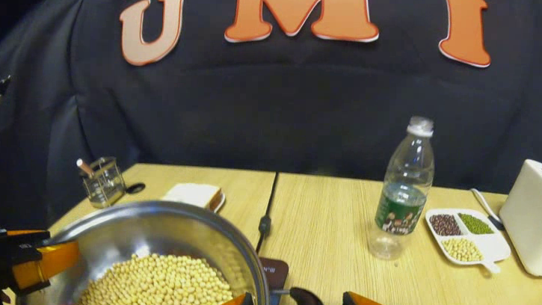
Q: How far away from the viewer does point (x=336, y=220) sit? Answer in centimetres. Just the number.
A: 39.9
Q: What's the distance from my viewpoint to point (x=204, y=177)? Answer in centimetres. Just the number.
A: 58.9
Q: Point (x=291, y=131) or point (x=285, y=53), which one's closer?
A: point (x=285, y=53)
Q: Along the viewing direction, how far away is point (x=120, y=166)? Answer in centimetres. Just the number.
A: 68.9
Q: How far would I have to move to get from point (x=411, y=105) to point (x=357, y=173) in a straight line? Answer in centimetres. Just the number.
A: 25.6
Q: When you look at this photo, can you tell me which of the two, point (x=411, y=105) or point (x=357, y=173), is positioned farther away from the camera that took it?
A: point (x=357, y=173)
